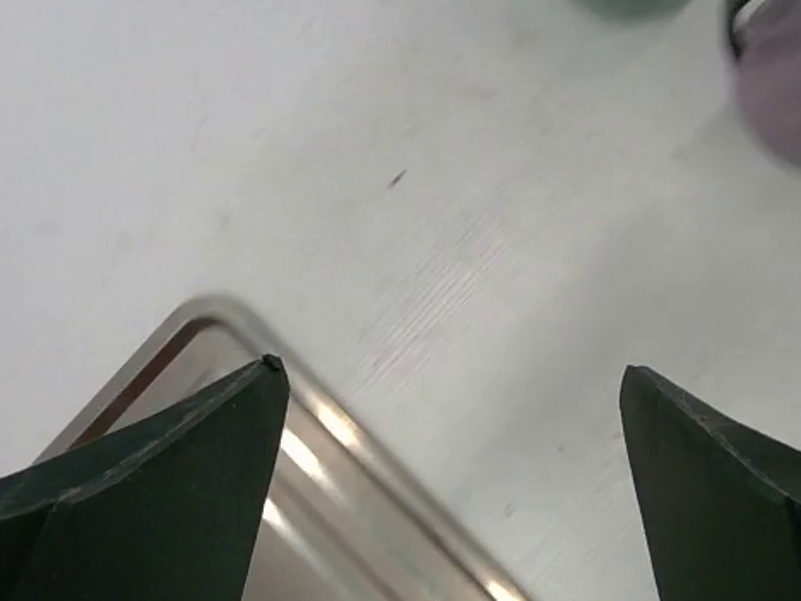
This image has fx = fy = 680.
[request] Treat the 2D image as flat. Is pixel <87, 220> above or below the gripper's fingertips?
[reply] above
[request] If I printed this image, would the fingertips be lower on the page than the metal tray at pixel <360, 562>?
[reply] no
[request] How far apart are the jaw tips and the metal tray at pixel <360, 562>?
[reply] 13.6 in
